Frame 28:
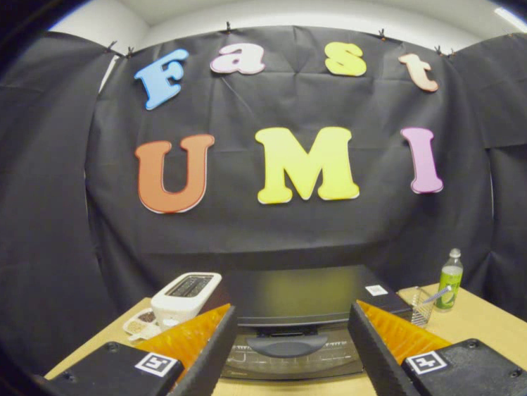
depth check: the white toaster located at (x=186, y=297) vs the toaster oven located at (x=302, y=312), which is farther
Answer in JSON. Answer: {"result": "white toaster"}
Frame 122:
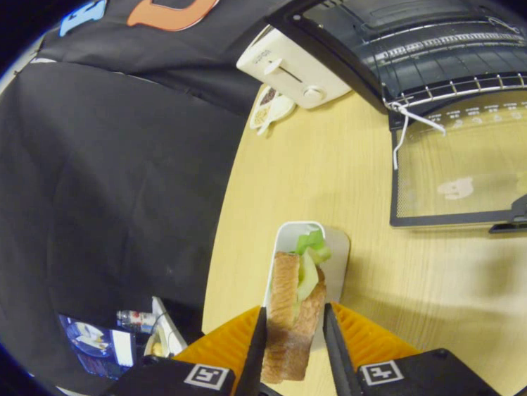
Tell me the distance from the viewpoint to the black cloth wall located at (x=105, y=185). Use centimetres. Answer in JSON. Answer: {"result_cm": 66.5}
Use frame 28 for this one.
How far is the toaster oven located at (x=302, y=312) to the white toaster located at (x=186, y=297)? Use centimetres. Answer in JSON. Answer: {"result_cm": 25.4}
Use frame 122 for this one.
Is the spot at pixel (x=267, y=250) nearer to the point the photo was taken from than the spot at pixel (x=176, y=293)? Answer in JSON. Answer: {"result": true}
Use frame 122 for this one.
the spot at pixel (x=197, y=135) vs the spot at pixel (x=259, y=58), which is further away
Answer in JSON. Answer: {"result": "spot at pixel (x=197, y=135)"}
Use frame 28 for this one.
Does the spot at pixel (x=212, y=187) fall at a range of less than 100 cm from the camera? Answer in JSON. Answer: {"result": true}
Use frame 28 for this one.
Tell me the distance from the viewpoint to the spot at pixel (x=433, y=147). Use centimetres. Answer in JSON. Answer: {"result_cm": 72.3}
